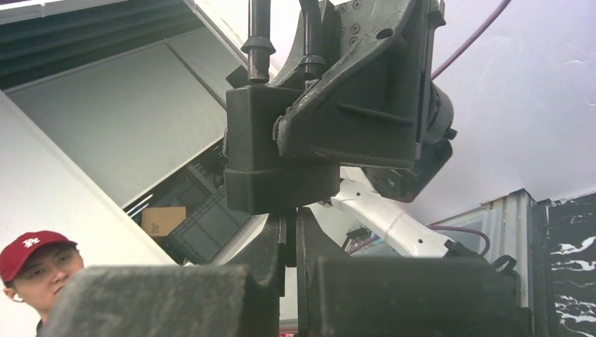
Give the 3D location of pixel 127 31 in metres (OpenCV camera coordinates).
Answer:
(-1.427, -1.167, 2.517)

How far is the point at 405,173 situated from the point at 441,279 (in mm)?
264

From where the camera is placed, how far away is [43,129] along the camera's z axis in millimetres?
2071

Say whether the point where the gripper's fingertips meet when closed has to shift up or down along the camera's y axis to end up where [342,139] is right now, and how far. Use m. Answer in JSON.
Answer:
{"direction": "up", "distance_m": 0.031}

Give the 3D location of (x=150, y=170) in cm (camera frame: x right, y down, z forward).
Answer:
(-112.0, -1.0, 230.1)

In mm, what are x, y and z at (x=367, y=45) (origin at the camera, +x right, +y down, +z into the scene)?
(32, -59, 142)

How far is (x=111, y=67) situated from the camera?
98.67 inches

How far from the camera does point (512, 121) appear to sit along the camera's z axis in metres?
0.59

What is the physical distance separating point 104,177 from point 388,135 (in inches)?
95.57

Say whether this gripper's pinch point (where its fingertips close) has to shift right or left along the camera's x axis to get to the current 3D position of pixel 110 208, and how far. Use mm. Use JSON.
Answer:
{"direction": "left", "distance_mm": 1175}

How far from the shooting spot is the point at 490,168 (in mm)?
660

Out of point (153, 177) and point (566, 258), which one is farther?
point (153, 177)

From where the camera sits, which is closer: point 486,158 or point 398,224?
point 398,224

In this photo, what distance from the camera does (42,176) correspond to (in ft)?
5.93

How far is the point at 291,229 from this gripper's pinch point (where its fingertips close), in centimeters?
4.3

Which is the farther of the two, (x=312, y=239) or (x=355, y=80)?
(x=355, y=80)

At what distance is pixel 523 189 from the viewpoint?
2.148 feet

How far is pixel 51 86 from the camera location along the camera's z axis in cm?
222.5

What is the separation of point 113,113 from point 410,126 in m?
2.69

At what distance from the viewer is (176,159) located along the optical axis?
2427mm

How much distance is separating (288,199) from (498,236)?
25.59 inches

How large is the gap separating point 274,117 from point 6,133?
2.46 metres

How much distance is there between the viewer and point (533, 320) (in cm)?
43.3

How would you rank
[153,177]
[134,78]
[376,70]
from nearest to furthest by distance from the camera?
[376,70] < [153,177] < [134,78]

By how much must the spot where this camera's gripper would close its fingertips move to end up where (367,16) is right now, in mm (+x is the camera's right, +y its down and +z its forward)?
(46, -105, 21)

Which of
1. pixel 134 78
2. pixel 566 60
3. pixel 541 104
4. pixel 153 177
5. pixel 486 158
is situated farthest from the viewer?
pixel 134 78

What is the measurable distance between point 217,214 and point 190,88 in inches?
48.46
